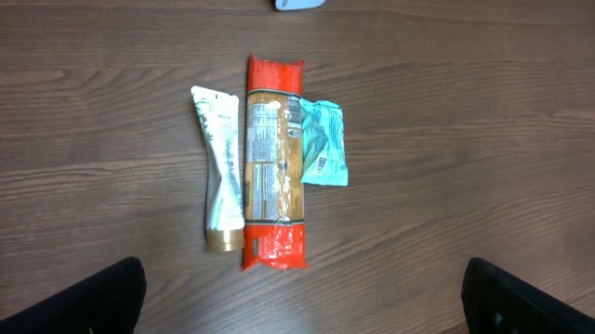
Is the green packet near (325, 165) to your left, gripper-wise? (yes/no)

No

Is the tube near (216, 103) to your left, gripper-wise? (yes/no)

Yes

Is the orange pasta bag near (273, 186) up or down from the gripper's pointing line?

down

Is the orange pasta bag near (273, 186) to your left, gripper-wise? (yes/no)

Yes

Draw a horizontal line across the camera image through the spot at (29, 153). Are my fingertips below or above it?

Below

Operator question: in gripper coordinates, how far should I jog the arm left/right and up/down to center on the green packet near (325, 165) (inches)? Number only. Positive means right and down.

(1.5, 4.6)

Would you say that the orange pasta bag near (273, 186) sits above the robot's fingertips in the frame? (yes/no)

Yes

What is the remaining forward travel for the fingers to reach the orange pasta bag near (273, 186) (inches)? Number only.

11.1

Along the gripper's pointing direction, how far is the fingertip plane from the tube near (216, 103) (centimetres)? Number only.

32.4

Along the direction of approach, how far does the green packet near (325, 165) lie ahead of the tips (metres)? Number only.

0.324

